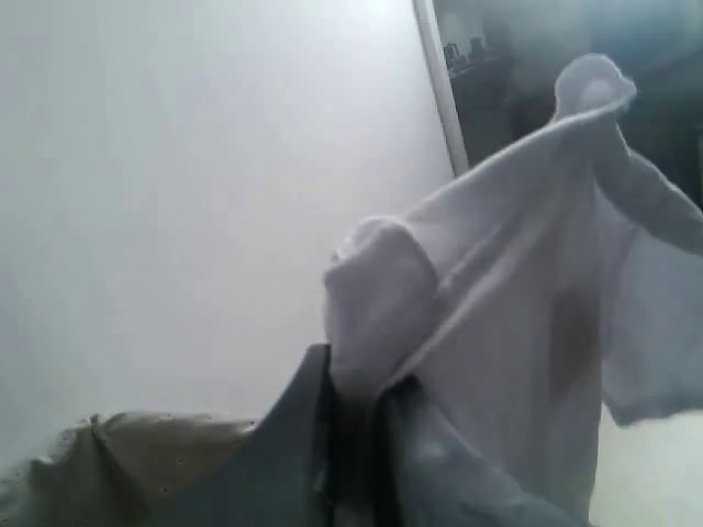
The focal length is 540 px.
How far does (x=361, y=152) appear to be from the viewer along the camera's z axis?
3.198 ft

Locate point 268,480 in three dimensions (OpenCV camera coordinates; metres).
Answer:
(-0.010, 0.030, 0.068)

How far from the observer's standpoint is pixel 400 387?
3.70 inches

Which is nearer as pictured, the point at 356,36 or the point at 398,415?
the point at 398,415

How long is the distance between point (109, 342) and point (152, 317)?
0.173 ft

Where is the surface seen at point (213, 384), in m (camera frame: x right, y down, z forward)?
(-0.158, 0.170, 0.633)

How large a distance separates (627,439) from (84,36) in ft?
2.753

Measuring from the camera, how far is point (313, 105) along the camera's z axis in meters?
0.862

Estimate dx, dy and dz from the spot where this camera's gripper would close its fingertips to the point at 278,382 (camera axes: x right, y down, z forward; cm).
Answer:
(-9.8, 16.2, 61.2)

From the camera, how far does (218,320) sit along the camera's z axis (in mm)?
647

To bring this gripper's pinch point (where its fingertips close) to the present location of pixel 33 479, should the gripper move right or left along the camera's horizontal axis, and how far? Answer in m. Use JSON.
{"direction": "left", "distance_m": 0.259}

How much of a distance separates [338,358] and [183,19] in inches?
25.80

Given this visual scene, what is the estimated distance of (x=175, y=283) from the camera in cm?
59.9

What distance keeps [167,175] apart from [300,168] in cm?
24.7

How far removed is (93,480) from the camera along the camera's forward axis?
1.554 ft

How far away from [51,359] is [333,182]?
512 millimetres

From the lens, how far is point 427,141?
122.8cm

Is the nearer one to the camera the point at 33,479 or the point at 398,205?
the point at 33,479

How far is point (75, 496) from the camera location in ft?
1.526

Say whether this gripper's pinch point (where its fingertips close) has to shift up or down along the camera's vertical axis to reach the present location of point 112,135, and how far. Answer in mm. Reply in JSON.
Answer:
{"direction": "up", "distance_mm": 138}

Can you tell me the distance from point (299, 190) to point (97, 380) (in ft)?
1.289

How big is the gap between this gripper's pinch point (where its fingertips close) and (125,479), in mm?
445

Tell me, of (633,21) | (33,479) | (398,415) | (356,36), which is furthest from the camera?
(633,21)

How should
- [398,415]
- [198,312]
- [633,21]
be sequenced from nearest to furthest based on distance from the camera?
[398,415] < [198,312] < [633,21]

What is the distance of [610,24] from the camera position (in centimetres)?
228.0

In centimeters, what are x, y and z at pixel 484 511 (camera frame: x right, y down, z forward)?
(1.5, 3.0, 6.1)
